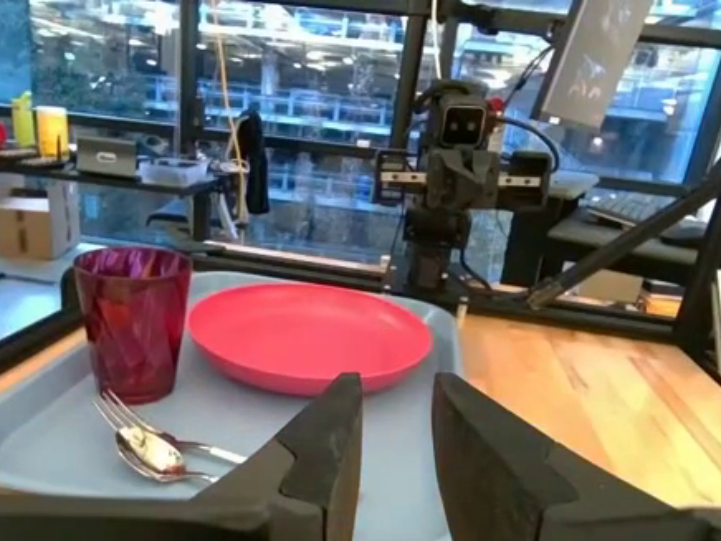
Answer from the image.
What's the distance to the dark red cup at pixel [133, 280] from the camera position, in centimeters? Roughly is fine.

The dark red cup at pixel [133, 280] sits about 41 cm away.

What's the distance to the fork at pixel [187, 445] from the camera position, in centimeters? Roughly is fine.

The fork at pixel [187, 445] sits about 39 cm away.

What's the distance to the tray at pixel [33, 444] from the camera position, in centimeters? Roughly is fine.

The tray at pixel [33, 444] sits about 38 cm away.

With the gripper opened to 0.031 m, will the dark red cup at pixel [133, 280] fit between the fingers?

No

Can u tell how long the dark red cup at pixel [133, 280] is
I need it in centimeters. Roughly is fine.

I make the dark red cup at pixel [133, 280] about 13 cm.

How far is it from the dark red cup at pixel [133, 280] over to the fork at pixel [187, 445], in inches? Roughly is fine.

The distance is about 5 in.

